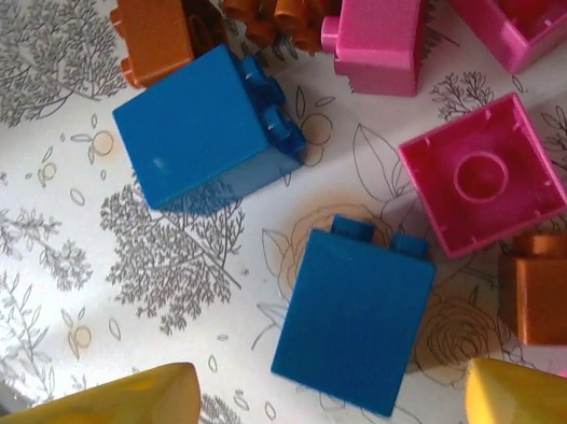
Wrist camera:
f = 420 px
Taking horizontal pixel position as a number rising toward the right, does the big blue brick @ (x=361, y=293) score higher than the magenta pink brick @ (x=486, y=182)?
No.
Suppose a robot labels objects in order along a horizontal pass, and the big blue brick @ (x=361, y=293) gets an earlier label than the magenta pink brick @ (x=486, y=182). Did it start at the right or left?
Left.
